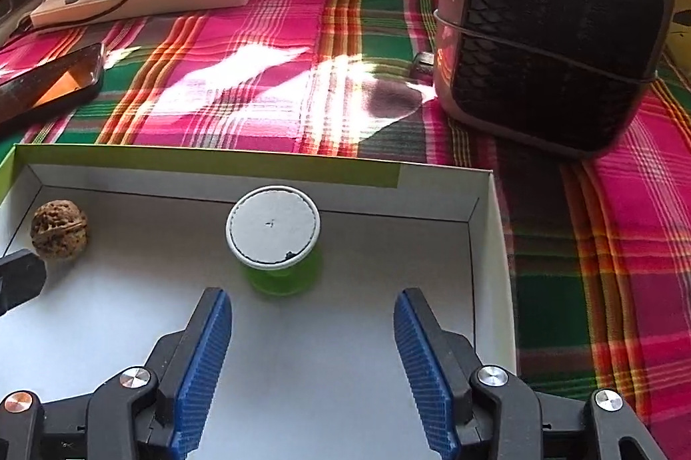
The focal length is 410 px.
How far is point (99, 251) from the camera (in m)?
0.179
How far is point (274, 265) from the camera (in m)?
0.136
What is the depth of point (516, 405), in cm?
6.6
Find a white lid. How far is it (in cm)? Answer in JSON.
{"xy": [272, 227], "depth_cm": 14.5}
